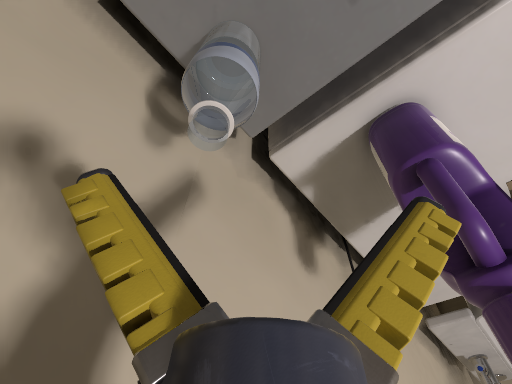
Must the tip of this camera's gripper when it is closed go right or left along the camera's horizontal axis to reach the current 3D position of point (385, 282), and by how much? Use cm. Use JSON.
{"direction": "right", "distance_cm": 3.4}

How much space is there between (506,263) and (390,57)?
0.941ft

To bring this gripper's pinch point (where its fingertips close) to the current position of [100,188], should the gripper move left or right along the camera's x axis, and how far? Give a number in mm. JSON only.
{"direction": "left", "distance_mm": 59}

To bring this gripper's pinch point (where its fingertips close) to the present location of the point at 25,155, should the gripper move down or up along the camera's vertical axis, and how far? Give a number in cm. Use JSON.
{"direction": "up", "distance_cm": 2.9}

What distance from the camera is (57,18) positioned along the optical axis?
28.8 cm

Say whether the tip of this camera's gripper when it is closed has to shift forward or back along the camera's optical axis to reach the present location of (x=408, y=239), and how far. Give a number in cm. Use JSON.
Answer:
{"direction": "back", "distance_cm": 2.5}

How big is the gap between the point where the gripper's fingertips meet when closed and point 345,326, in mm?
61

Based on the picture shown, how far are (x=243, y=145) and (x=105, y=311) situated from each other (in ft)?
1.176

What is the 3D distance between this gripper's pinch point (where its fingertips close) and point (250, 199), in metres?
0.302

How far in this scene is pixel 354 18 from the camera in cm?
32.3

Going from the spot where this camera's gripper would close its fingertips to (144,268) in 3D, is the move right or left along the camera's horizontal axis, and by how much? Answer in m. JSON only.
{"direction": "left", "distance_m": 0.034}

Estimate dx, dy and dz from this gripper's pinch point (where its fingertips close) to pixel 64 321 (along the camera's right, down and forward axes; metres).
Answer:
(-0.115, 0.072, 0.046)

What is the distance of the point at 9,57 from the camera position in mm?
224

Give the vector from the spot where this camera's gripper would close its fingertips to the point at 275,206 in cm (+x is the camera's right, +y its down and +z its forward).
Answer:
(2.9, 2.1, 36.0)

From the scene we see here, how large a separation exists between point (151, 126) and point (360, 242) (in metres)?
0.443

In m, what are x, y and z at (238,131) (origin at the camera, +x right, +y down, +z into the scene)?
(-0.031, -0.108, 0.514)

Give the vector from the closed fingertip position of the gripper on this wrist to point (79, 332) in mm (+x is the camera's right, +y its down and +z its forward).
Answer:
(-108, 80, 49)

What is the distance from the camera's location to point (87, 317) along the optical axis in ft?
0.586

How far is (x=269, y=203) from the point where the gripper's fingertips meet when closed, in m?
0.348

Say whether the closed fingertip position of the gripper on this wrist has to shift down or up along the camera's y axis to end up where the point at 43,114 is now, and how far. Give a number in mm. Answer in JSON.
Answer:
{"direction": "up", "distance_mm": 64}
